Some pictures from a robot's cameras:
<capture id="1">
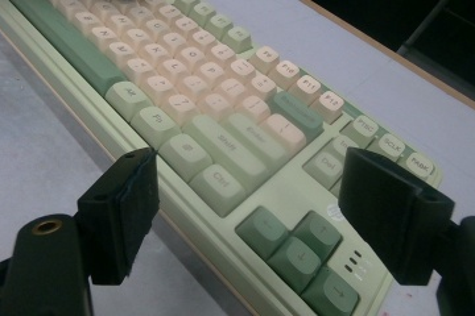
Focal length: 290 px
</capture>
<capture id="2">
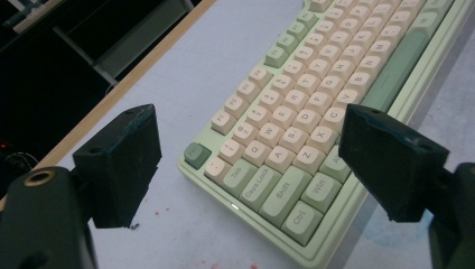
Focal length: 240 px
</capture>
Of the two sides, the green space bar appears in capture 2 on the right.
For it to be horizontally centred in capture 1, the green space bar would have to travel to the right.
